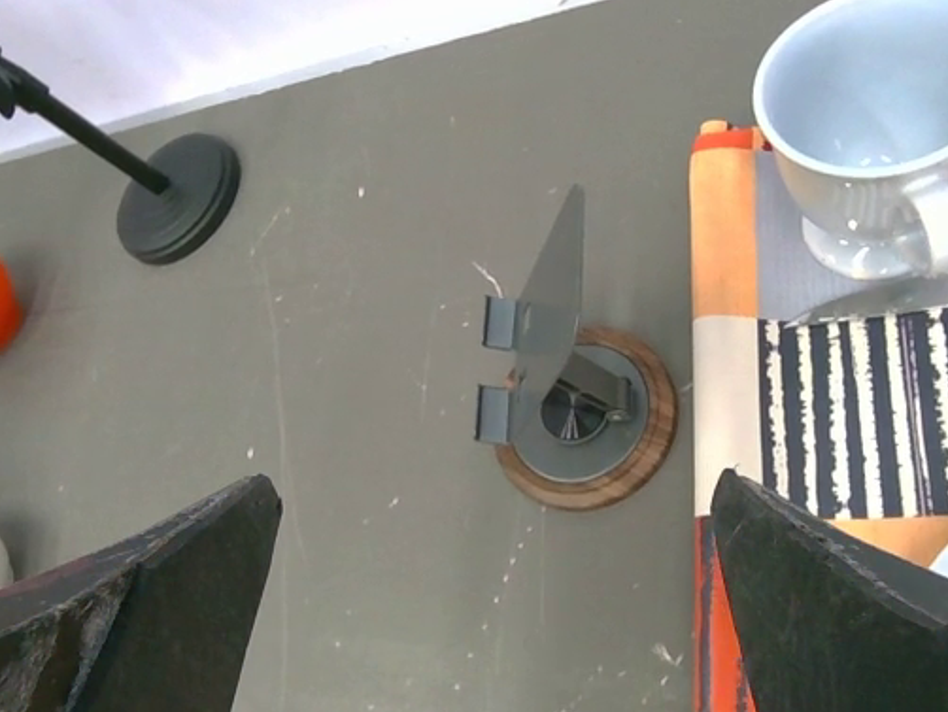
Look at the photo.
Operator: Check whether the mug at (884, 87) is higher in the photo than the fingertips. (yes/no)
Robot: yes
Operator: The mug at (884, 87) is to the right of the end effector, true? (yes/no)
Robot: yes
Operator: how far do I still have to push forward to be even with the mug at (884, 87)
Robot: about 8.3 in
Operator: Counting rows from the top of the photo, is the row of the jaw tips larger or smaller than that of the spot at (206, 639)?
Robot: smaller
